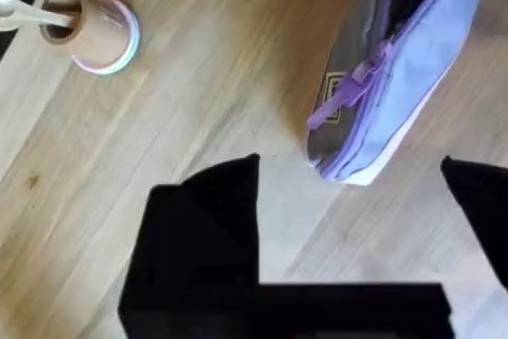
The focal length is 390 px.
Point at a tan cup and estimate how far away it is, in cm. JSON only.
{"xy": [97, 38], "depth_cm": 36.8}
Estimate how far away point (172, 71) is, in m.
0.40
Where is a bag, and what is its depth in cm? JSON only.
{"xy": [406, 26], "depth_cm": 25.3}
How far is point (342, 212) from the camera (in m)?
0.35
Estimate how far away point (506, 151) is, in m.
0.32
